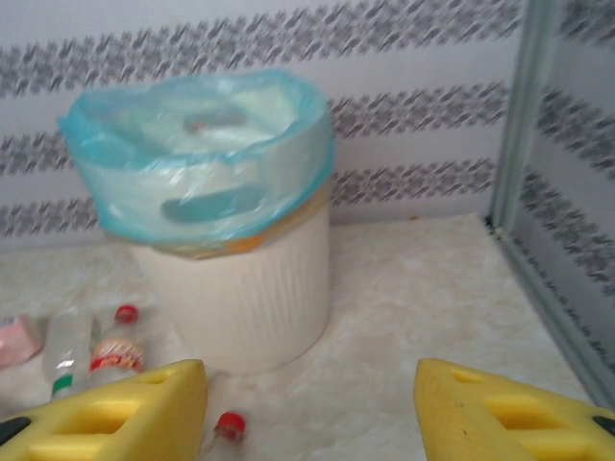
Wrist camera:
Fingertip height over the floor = 13.1 inches
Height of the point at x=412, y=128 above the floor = 6.8 inches
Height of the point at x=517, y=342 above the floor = 0.0 inches
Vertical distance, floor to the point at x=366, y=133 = 6.8 inches
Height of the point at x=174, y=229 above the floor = 9.5 inches
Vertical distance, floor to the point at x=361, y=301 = 0.0 inches
